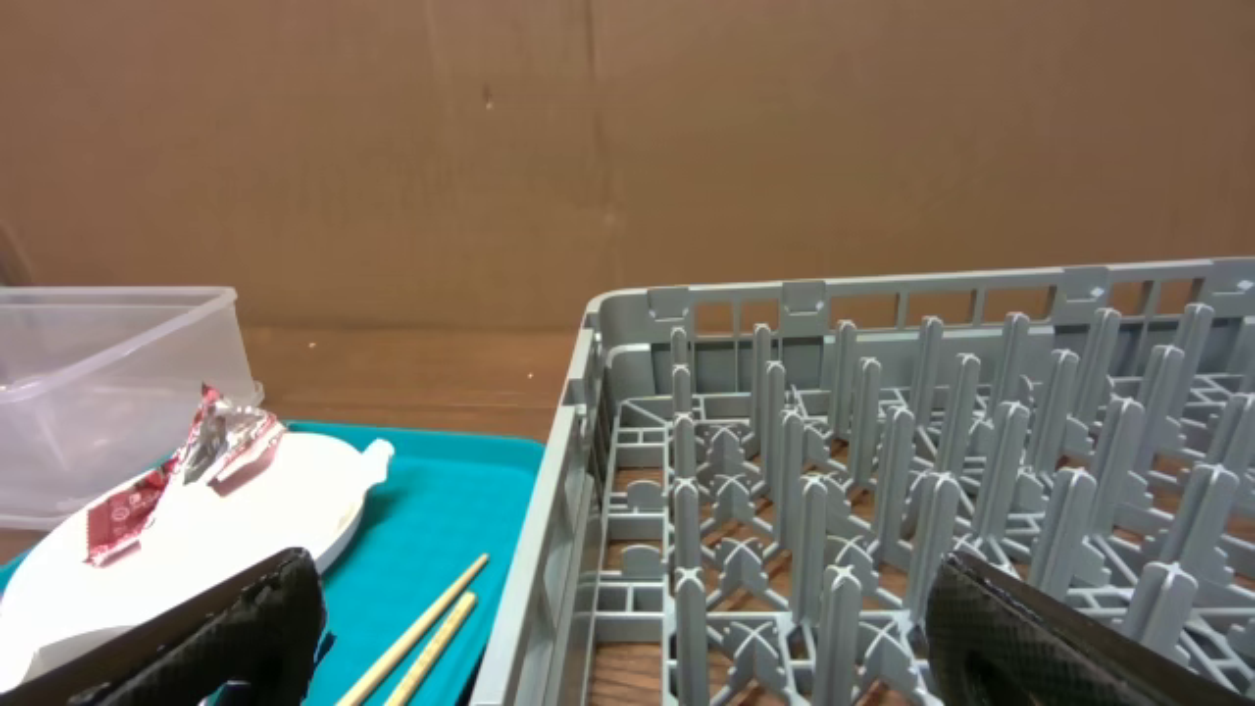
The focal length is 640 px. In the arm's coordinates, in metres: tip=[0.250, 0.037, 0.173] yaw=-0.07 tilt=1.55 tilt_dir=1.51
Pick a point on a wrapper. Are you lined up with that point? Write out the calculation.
Wrapper: pixel (177, 481)
Where the gripper would land if lowered vertically: below the picture
Gap right in the picture ≈ -0.298 m
Gap up in the picture ≈ 0.252 m
Picture right, in the arm's axes = (cos(yaw), sin(yaw)) = (cos(-0.07), sin(-0.07)) = (0.998, -0.070)
Picture up, in the arm's axes = (-sin(yaw), cos(yaw)) = (0.070, 0.998)
Move = gap right * picture right + gap up * picture up = -0.298 * (0.998, -0.070) + 0.252 * (0.070, 0.998) = (-0.280, 0.272) m
New position = tip + move = (0.250, 0.037) + (-0.280, 0.272) = (-0.030, 0.309) m
Length of the move = sqrt((-0.280)^2 + 0.272^2) = 0.390 m
Lined up (within 0.02 m)? 0.390 >= 0.02, so no
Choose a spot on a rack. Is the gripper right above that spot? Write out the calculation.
Rack: pixel (885, 489)
Where the gripper would land if lowered vertically: below the picture
Gap right in the picture ≈ 0.121 m
Gap up in the picture ≈ 0.188 m
Picture right, in the arm's axes = (cos(yaw), sin(yaw)) = (cos(-0.07), sin(-0.07)) = (0.998, -0.070)
Picture up, in the arm's axes = (-sin(yaw), cos(yaw)) = (0.070, 0.998)
Move = gap right * picture right + gap up * picture up = 0.121 * (0.998, -0.070) + 0.188 * (0.070, 0.998) = (0.134, 0.179) m
New position = tip + move = (0.250, 0.037) + (0.134, 0.179) = (0.384, 0.216) m
Length of the move = sqrt(0.134^2 + 0.179^2) = 0.224 m
Lined up (within 0.02 m)? 0.224 >= 0.02, so no
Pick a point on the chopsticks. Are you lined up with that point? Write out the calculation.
Chopsticks: pixel (420, 626)
Where the gripper would land if lowered vertically: below the picture
Gap right in the picture ≈ -0.115 m
Gap up in the picture ≈ 0.150 m
Picture right, in the arm's axes = (cos(yaw), sin(yaw)) = (cos(-0.07), sin(-0.07)) = (0.998, -0.070)
Picture up, in the arm's axes = (-sin(yaw), cos(yaw)) = (0.070, 0.998)
Move = gap right * picture right + gap up * picture up = -0.115 * (0.998, -0.070) + 0.150 * (0.070, 0.998) = (-0.104, 0.158) m
New position = tip + move = (0.250, 0.037) + (-0.104, 0.158) = (0.146, 0.195) m
Length of the move = sqrt((-0.104)^2 + 0.158^2) = 0.189 m
Lined up (within 0.02 m)? 0.189 >= 0.02, so no
